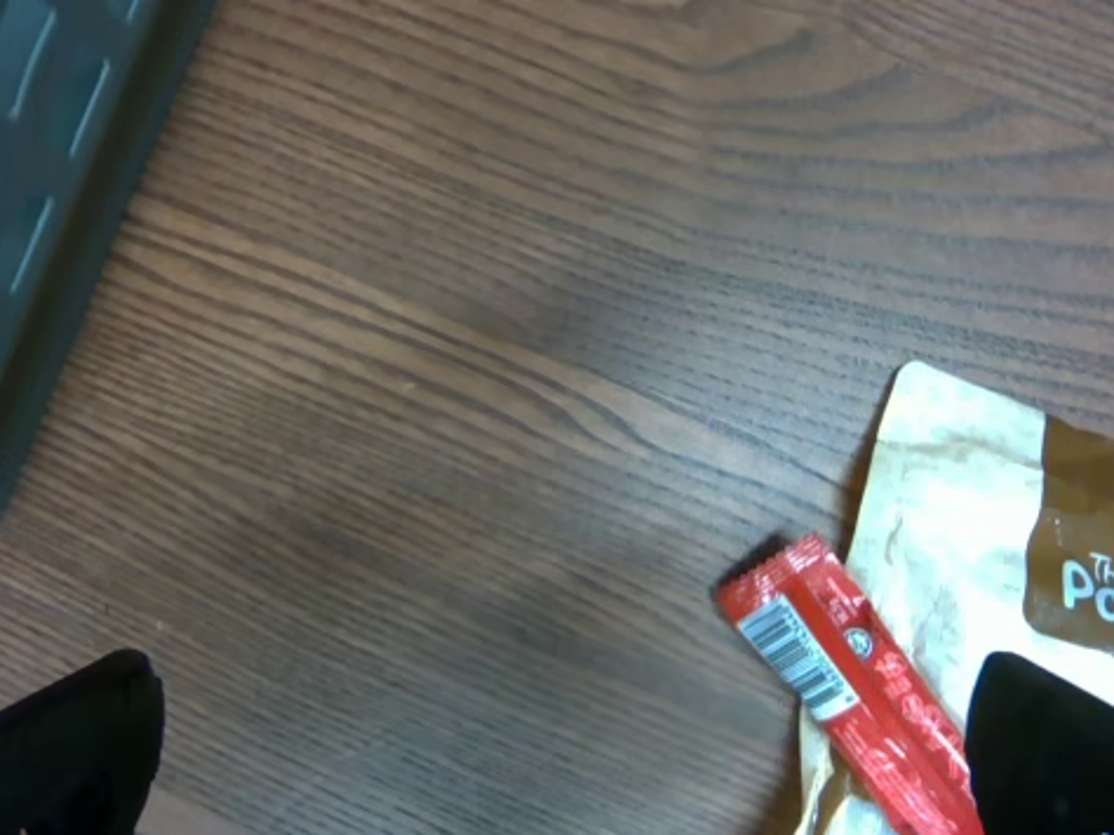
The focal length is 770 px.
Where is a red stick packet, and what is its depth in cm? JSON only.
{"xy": [795, 603], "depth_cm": 20.6}
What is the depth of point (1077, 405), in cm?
22.0
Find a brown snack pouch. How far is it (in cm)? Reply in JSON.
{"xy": [1056, 544], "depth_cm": 20.0}
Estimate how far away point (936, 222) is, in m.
0.224
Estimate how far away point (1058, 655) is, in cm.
19.1
